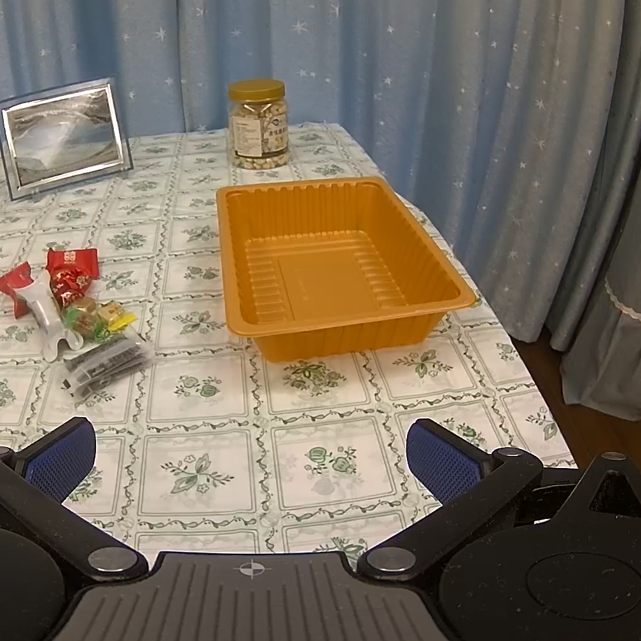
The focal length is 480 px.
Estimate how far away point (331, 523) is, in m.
0.304
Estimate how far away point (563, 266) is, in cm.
125.9
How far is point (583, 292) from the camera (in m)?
1.244
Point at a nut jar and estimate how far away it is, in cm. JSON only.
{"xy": [257, 107], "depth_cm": 72.0}
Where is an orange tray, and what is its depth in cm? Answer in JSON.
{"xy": [328, 268], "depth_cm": 54.7}
